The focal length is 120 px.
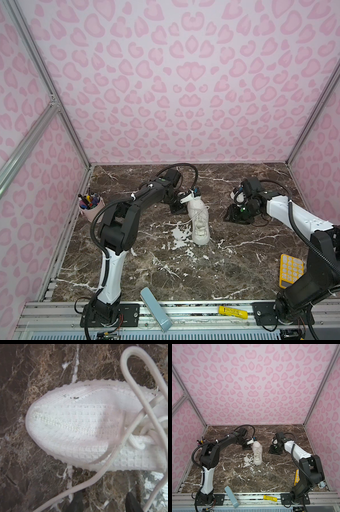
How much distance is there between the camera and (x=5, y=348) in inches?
6.79

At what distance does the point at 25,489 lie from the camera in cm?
15.3

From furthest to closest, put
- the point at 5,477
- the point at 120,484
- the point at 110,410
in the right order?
the point at 5,477 > the point at 120,484 > the point at 110,410

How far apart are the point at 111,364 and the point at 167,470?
128 millimetres

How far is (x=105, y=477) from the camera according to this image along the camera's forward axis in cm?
14.0

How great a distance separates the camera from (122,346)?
0.15 m

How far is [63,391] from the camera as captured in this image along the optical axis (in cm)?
12.7

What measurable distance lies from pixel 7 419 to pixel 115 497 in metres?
0.15

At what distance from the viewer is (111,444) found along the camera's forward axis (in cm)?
9.7

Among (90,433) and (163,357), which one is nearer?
(90,433)

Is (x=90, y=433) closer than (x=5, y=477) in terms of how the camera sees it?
Yes

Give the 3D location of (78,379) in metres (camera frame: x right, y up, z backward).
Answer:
(-0.005, 0.056, -0.155)

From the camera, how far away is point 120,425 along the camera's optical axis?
0.10 m

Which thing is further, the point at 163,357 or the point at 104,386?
the point at 163,357

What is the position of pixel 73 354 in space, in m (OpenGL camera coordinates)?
(-0.011, 0.087, -0.158)

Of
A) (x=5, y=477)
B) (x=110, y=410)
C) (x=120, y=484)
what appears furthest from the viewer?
(x=5, y=477)

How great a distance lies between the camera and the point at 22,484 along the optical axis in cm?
15.5

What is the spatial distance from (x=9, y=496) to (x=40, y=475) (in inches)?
1.63

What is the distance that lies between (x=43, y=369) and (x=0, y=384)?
56mm

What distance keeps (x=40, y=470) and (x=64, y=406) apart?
7.9 centimetres

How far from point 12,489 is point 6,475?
17 mm

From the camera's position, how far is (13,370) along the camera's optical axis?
168 mm

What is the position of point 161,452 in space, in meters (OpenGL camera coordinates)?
(0.064, -0.019, -0.090)
